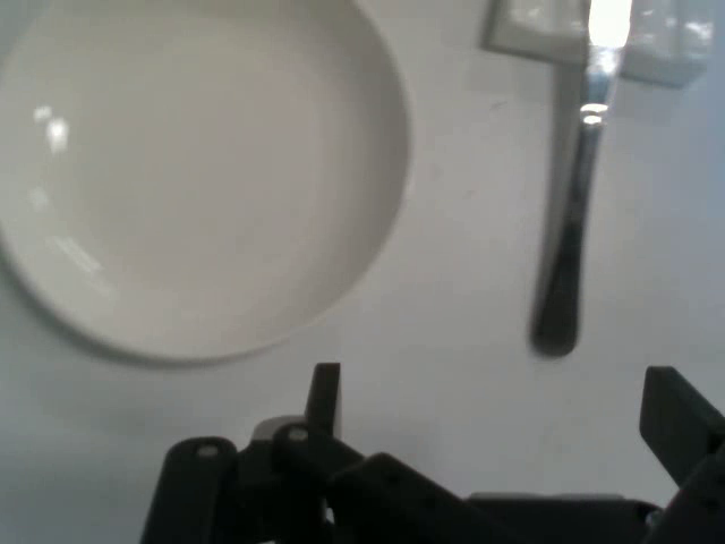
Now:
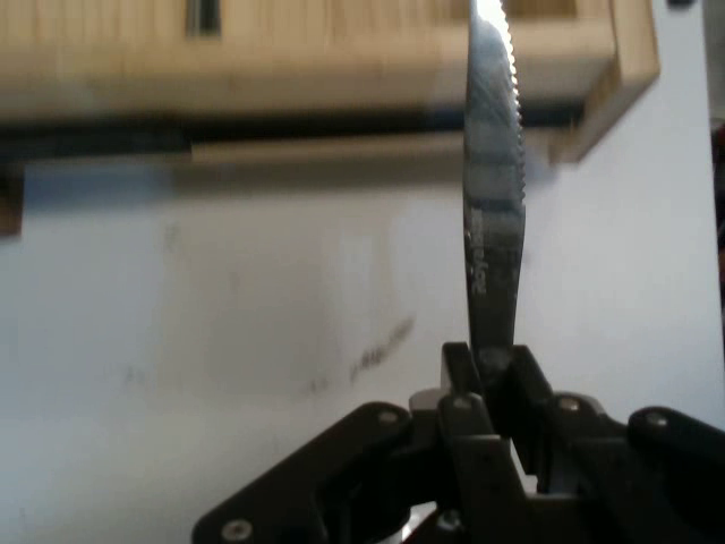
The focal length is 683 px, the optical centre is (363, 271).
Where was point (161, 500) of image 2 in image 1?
out of view
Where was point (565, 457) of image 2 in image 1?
on the gripper
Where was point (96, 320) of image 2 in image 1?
out of view
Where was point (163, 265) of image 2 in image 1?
out of view
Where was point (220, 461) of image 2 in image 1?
out of view
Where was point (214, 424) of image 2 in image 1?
out of view
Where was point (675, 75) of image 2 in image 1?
out of view
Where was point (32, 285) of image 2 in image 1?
out of view
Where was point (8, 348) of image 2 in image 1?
out of view
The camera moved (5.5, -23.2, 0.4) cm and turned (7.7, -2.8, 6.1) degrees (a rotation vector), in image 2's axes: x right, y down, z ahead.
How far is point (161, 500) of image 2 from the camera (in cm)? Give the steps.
Same point in image 1: out of view, so can't triangulate
Depth by eye: about 34.3 cm
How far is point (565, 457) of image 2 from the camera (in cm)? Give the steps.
Same point in image 1: it moves with the camera, so can't triangulate
Depth by eye: about 12.3 cm
